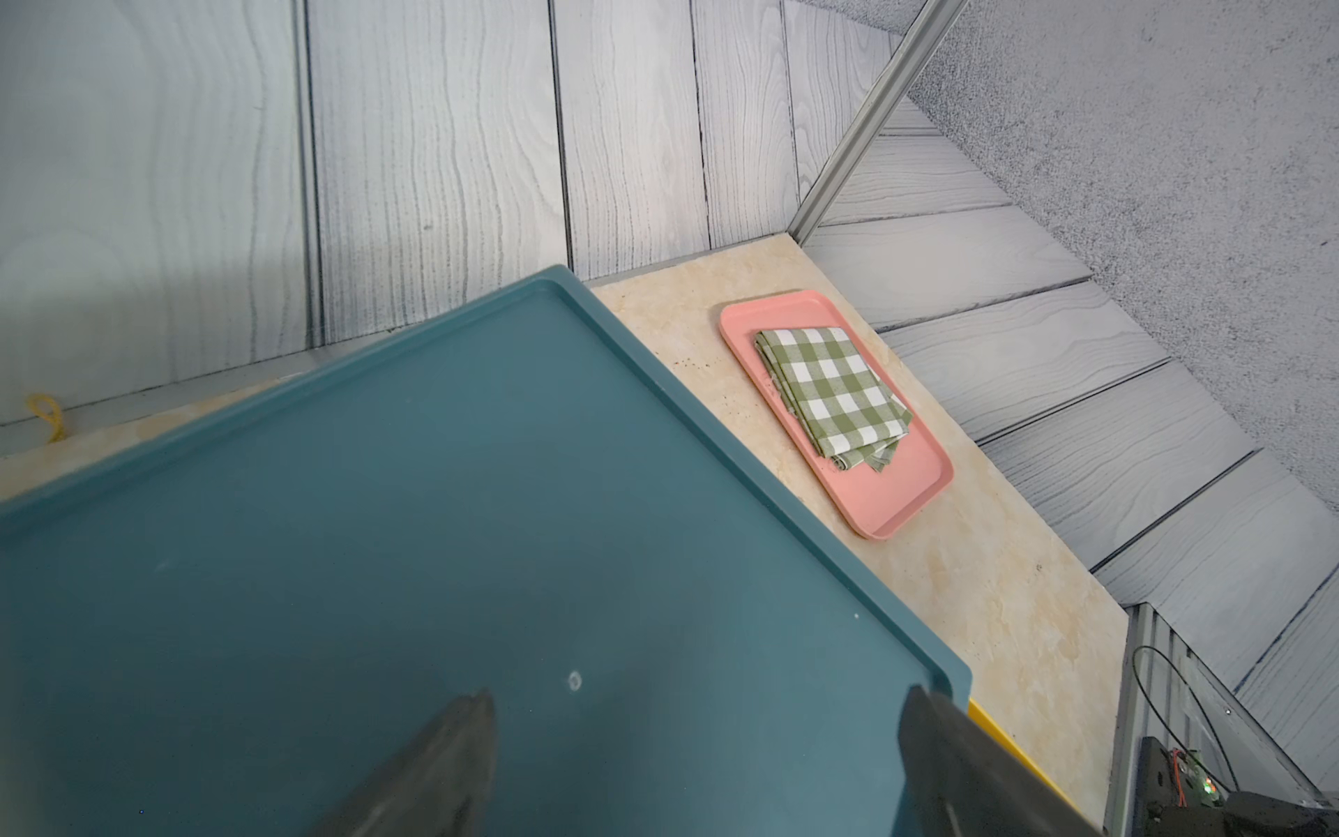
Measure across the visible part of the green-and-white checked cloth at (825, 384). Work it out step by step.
Physical size ≈ 19.1 cm
Endpoints: (781, 330), (888, 461)
Apparent size = √((888 - 781)² + (461 - 330)²) = 169 px
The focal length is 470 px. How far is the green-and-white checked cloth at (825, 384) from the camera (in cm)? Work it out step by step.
Distance from the camera = focal length · physical size / apparent size = 470 · 19.1 / 169 = 53.1 cm
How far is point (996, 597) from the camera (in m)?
0.53
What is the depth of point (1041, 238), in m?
0.59
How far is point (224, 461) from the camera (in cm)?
10.9
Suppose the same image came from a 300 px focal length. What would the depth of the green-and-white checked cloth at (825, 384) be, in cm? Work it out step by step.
Distance from the camera = focal length · physical size / apparent size = 300 · 19.1 / 169 = 33.9 cm
